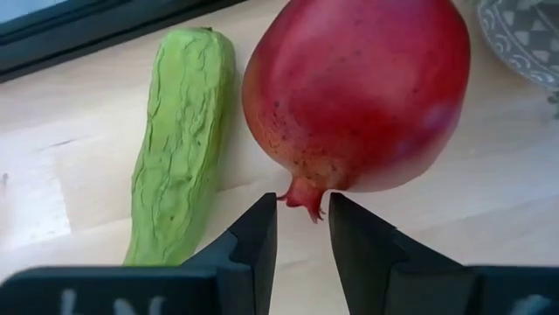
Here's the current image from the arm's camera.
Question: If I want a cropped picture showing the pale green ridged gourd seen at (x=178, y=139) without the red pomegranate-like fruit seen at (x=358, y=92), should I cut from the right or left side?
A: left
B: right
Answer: B

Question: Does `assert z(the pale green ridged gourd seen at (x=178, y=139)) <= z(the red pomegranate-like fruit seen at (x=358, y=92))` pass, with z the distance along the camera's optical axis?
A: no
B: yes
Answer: A

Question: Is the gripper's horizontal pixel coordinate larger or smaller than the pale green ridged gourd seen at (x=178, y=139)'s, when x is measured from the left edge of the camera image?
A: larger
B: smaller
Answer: A

